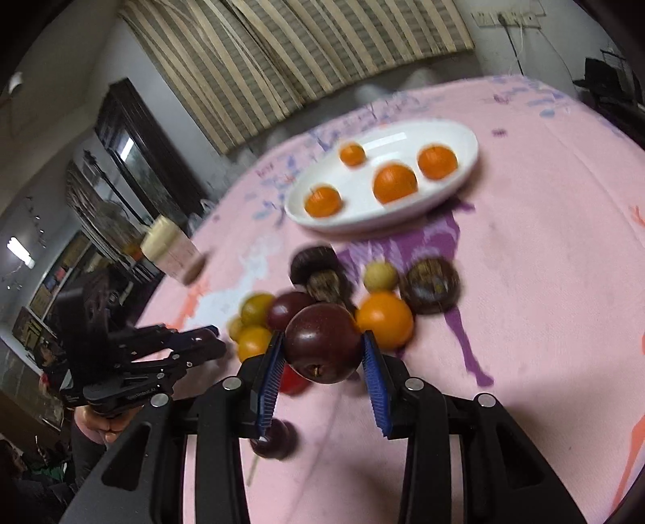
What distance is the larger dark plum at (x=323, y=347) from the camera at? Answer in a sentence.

The larger dark plum at (x=323, y=347) sits 4.0 in from the camera.

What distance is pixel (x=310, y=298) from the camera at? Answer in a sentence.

Pixel (x=310, y=298) sits 7.3 in from the camera.

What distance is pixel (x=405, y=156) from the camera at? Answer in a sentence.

Pixel (x=405, y=156) sits 12.0 in from the camera.

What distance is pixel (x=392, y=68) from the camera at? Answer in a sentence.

Pixel (x=392, y=68) sits 29.7 in from the camera.

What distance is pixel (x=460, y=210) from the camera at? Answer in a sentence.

Pixel (x=460, y=210) sits 7.6 in from the camera.

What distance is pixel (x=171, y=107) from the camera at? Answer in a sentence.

Pixel (x=171, y=107) sits 43.0 in from the camera.

